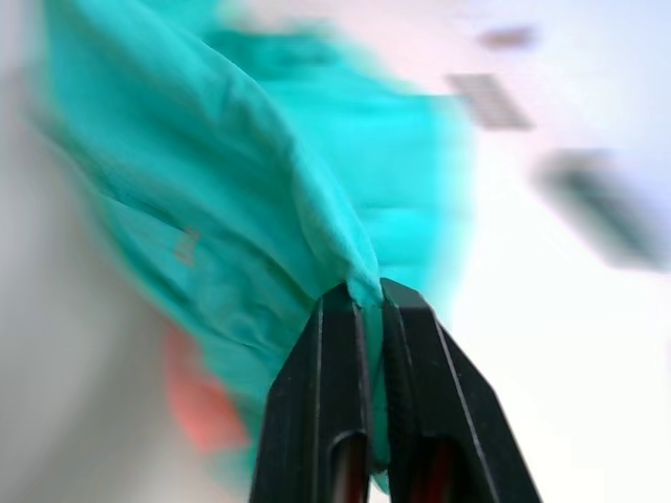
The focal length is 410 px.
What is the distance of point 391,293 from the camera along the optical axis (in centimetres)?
8.3

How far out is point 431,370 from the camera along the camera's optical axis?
6.6 cm

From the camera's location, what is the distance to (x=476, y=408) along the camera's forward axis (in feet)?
0.20

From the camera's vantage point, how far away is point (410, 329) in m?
0.07

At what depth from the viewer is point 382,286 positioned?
86 millimetres

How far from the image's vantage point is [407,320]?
0.07 meters

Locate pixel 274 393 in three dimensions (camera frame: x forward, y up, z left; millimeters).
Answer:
(63, -22, 9)

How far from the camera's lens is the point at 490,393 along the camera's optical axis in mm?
65

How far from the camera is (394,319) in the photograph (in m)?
0.08

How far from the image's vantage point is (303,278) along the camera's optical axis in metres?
0.11
